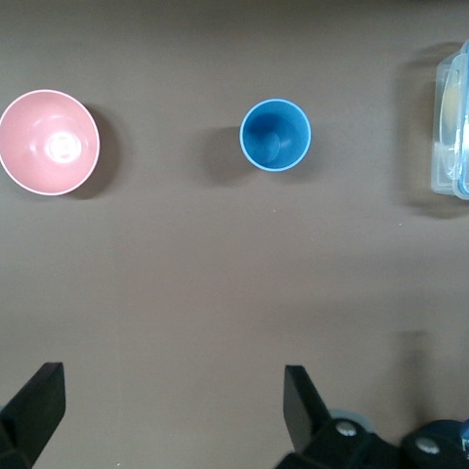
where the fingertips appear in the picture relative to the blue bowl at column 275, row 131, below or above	below
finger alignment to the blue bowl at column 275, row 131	116 millimetres right, 163 millimetres up
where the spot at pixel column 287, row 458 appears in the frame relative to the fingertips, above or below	below
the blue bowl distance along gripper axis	385 millimetres
